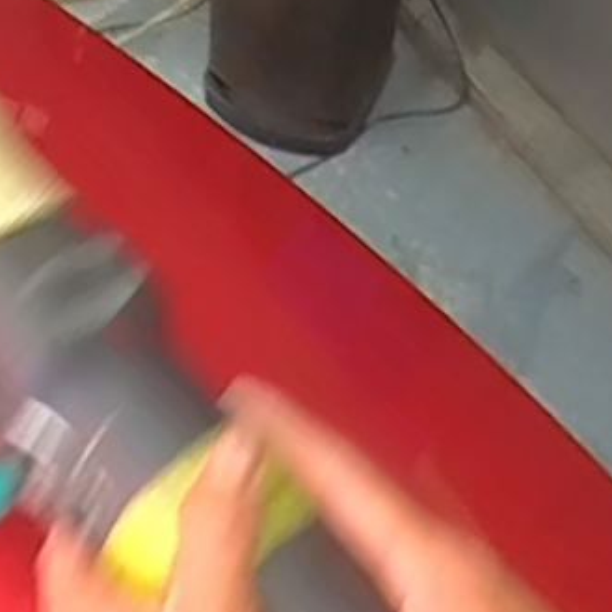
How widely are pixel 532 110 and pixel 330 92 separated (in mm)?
370

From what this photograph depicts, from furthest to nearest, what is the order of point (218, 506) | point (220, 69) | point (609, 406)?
1. point (220, 69)
2. point (609, 406)
3. point (218, 506)

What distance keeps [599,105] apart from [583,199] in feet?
0.531

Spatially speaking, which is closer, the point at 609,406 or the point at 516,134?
the point at 609,406

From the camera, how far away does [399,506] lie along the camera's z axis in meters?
0.347

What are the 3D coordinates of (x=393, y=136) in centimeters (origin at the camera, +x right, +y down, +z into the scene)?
(15.3, -29.6, 195.4)

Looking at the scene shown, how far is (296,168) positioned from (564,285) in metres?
0.497

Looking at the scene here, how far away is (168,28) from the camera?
6.634 ft

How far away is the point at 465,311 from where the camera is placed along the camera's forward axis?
1725mm

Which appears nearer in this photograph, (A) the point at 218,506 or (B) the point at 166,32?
(A) the point at 218,506

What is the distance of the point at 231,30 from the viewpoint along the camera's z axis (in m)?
1.762

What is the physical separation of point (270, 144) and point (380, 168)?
19.6 cm

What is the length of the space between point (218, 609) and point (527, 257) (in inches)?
62.56

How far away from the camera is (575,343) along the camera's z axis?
5.573ft

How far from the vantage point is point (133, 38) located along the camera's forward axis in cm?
202.8

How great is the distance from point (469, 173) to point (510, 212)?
100 millimetres

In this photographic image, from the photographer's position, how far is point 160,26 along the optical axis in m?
2.033

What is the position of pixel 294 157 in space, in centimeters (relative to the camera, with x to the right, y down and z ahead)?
(-1.9, -25.8, 193.8)

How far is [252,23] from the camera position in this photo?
68.13 inches

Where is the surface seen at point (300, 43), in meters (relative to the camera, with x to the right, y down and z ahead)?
(-0.009, -0.410, 1.738)

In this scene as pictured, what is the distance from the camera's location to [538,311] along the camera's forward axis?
172.8 centimetres

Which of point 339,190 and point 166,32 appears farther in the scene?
point 166,32

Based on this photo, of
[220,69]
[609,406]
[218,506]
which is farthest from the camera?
[220,69]
